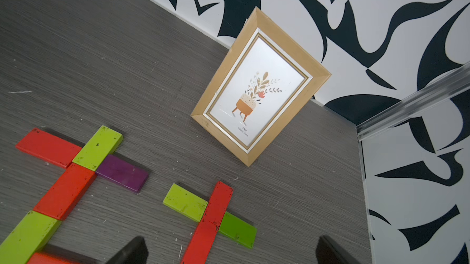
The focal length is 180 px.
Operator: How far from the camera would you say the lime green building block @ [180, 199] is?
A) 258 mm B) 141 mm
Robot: A
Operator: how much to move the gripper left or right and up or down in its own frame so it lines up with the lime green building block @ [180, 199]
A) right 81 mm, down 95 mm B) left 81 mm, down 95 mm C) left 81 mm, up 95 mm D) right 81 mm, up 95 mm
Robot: B
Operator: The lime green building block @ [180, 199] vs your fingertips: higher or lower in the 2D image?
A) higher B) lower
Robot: A
